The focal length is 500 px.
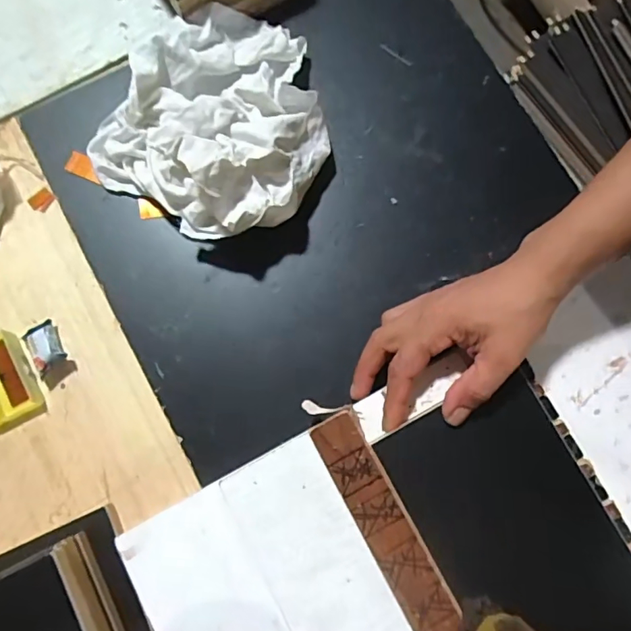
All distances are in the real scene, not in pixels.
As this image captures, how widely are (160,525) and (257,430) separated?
92mm

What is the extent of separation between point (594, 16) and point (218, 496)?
1180 mm

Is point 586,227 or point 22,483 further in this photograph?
point 22,483

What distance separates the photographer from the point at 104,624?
1.080ft

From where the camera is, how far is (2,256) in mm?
402

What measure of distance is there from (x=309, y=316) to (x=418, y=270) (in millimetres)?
96

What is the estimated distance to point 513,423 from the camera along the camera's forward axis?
34.4 cm

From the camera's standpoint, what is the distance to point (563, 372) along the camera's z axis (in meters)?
0.364

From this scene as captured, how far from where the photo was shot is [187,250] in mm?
401

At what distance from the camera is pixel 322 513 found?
0.331 m

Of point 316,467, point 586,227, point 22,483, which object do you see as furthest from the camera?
point 22,483

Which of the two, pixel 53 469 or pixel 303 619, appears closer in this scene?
pixel 303 619

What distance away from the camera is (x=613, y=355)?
1.201ft

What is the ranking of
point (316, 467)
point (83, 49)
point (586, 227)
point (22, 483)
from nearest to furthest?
1. point (586, 227)
2. point (316, 467)
3. point (22, 483)
4. point (83, 49)

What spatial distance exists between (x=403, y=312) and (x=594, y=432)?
0.543ft

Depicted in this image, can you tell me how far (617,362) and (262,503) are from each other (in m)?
0.279

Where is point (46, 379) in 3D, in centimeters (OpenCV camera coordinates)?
(-20.4, 4.9, 38.2)

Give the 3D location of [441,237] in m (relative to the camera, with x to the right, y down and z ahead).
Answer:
(0.103, -0.064, 0.404)

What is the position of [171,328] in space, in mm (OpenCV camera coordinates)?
(-113, 11, 391)

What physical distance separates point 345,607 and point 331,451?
0.101 metres

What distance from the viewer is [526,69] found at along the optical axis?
3.308 feet

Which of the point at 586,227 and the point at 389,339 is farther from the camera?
the point at 389,339

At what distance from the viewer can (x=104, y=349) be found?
386 mm
